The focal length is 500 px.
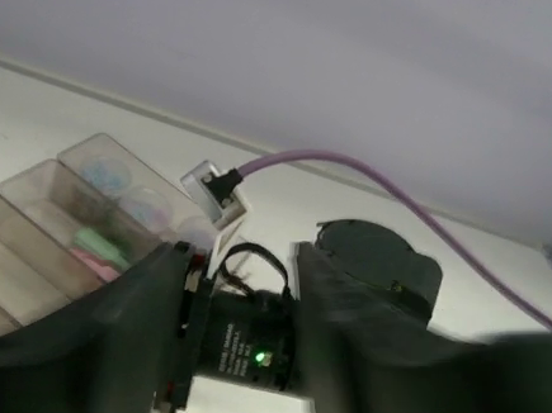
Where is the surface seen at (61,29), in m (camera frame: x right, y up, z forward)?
(-0.296, 0.245, 0.664)

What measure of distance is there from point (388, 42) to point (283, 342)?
0.55 metres

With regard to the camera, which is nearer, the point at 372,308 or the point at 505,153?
the point at 372,308

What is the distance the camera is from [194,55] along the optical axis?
2.322 feet

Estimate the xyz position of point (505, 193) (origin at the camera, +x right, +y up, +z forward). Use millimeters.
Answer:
(433, 25, 954)

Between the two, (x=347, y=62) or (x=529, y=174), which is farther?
(x=529, y=174)

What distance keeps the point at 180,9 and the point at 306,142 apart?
0.971ft

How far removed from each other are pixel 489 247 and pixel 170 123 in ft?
2.02

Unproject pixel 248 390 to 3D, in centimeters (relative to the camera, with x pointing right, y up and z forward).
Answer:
(-2.8, -18.3, 49.3)

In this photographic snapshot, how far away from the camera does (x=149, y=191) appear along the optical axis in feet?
1.77

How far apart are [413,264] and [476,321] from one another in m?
0.54

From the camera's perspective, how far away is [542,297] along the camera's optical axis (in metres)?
0.90

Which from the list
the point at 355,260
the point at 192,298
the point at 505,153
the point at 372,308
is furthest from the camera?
the point at 505,153

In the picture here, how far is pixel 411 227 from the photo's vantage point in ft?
2.75

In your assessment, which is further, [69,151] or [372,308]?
[69,151]

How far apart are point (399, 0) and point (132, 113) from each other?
40.3 centimetres

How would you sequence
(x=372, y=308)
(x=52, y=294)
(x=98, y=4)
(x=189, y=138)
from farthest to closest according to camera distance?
(x=189, y=138) → (x=98, y=4) → (x=52, y=294) → (x=372, y=308)

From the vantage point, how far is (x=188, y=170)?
67.4 cm

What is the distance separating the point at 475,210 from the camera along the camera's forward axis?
982 mm

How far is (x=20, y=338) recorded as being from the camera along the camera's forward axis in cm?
7.4

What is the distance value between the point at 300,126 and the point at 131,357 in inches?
28.98

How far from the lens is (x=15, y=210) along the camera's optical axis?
0.49 m

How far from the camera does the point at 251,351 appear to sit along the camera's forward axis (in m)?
0.29
